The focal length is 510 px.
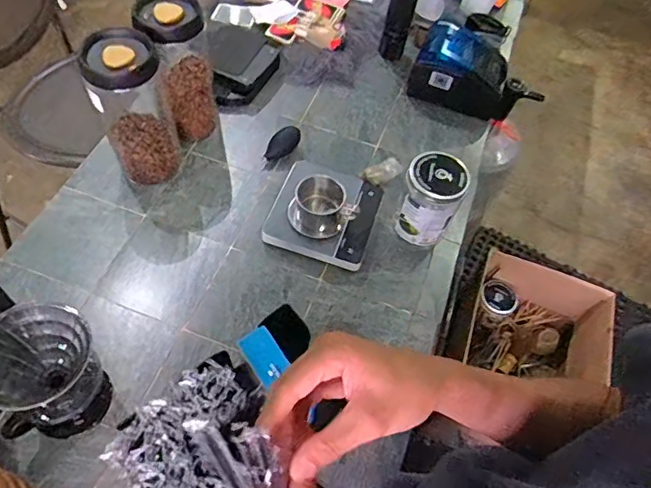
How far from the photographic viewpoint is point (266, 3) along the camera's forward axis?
3.624ft

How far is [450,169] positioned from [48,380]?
1.937 feet

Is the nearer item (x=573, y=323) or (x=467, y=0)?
(x=467, y=0)

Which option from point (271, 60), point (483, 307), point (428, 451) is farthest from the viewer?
point (483, 307)

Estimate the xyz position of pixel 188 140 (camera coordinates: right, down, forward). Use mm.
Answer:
(-236, -177, 872)

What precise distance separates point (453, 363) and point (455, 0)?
97.4 cm

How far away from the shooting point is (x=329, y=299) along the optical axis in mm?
761

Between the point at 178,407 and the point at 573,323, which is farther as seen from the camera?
the point at 573,323

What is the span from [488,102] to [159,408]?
33.25 inches

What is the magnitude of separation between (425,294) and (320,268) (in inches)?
6.59

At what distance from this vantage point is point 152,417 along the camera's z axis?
1.462 ft

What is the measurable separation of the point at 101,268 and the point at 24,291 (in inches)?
4.14

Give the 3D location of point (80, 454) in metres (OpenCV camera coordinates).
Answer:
(-0.297, 0.256, 0.617)

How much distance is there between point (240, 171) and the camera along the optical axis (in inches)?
34.63

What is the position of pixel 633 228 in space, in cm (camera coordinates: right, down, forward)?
(137.3, -7.1, 226.7)

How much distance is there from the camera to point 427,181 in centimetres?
74.7

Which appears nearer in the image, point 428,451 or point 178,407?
point 178,407

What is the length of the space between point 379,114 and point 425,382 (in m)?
0.710

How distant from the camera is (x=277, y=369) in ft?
1.884

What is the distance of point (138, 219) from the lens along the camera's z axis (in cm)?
80.5

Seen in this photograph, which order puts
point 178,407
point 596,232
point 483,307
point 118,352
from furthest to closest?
1. point 596,232
2. point 483,307
3. point 118,352
4. point 178,407

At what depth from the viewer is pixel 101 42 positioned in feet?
2.269

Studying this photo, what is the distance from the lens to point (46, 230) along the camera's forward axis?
2.580 ft
